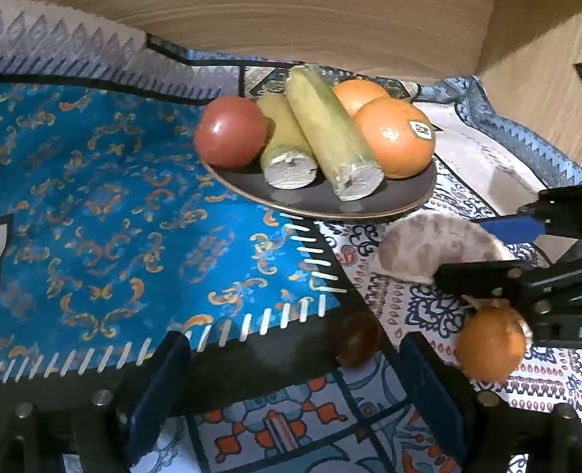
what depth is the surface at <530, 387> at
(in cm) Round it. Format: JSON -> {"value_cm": 11}
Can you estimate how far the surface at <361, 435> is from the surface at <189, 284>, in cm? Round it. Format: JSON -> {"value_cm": 11}
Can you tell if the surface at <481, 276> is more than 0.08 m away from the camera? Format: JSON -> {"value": true}
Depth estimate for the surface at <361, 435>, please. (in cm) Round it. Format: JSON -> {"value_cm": 10}
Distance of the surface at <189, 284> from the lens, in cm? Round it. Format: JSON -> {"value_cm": 16}
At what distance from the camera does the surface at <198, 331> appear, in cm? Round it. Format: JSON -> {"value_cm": 14}
